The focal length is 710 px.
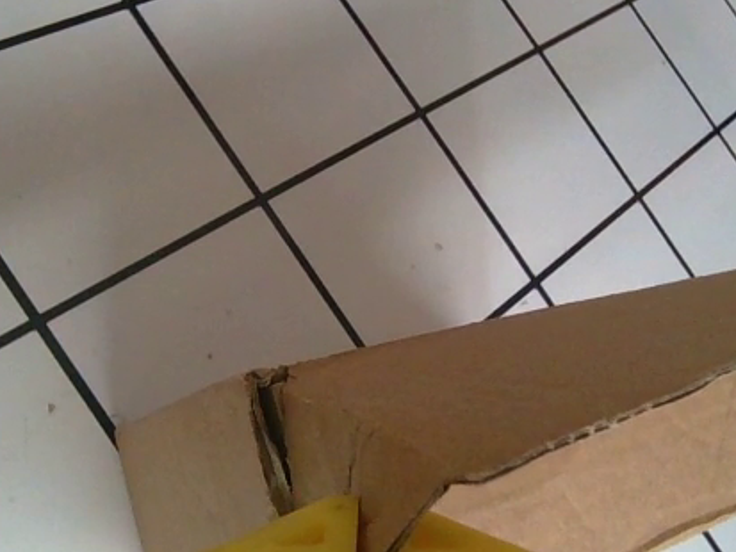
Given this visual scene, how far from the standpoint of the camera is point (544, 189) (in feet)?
1.21

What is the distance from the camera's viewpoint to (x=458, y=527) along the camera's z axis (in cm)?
8.1

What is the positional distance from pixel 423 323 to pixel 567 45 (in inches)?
8.12

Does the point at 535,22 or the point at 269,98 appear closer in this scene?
the point at 269,98

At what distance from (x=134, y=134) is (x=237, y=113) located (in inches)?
1.80

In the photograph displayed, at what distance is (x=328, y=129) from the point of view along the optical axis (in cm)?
32.0

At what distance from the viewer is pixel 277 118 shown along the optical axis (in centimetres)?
30.9

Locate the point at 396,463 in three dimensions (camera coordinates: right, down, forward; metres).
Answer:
(0.003, 0.022, 0.081)

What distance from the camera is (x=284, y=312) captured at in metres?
0.28

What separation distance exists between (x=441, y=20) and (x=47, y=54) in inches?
7.77

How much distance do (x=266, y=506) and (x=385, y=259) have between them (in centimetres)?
19.2

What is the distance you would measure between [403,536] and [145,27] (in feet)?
0.90

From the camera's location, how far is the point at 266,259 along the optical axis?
0.943 ft

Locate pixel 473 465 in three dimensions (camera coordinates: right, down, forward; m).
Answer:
(0.011, 0.020, 0.073)

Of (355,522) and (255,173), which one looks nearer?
(355,522)

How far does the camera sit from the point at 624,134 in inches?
16.12

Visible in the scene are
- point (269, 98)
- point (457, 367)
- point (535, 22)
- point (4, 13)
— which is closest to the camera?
point (457, 367)

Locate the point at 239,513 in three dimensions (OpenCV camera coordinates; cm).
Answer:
(-2.6, 4.9, 14.3)

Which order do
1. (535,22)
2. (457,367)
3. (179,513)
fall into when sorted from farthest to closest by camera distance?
1. (535,22)
2. (179,513)
3. (457,367)

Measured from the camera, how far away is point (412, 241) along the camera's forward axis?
322mm

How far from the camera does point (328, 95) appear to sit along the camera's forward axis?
0.33 metres

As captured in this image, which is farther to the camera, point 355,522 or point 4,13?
point 4,13
